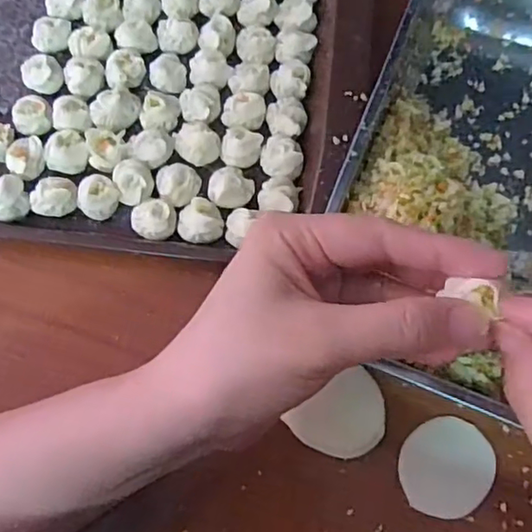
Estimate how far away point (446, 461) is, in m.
0.284
